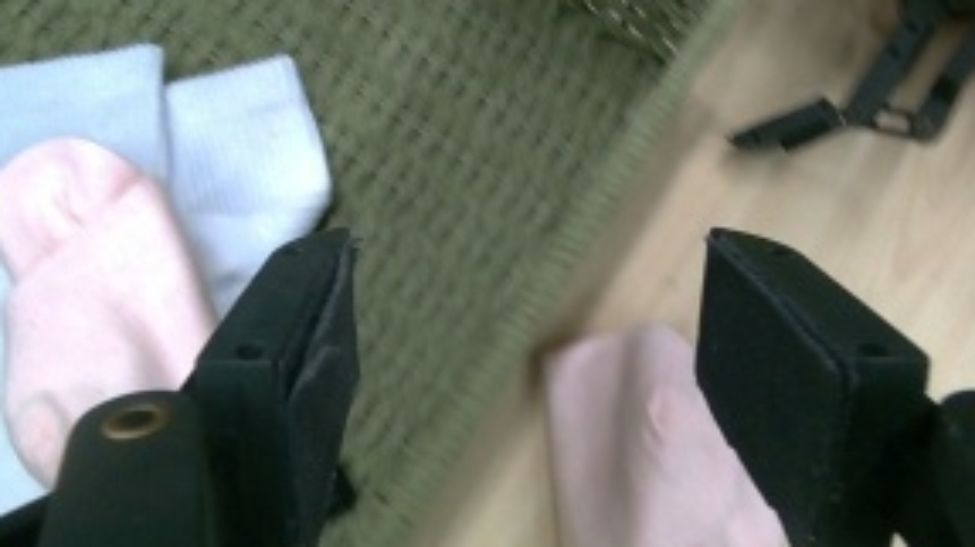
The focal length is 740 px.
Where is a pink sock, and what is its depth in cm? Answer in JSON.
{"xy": [107, 310], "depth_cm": 21.2}
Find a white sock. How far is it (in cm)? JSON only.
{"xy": [249, 188], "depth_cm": 26.8}
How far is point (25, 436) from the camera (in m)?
0.196
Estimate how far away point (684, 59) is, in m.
0.180
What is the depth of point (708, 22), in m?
0.185
